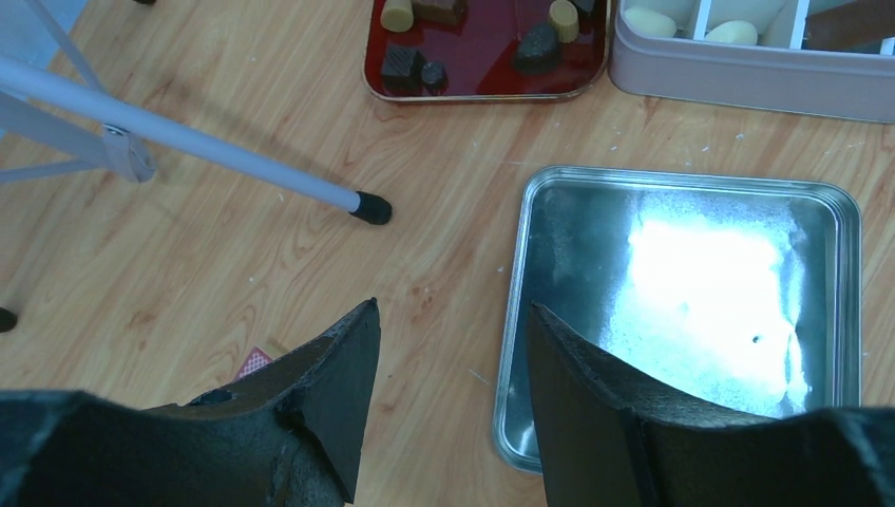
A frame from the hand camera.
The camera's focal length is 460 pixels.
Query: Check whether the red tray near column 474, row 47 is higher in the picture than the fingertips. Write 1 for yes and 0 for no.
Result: 1
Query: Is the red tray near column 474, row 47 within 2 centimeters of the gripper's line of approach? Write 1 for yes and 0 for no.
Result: 0
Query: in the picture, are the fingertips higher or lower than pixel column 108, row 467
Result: higher
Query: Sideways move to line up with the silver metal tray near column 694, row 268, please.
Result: right: 14.3 centimeters
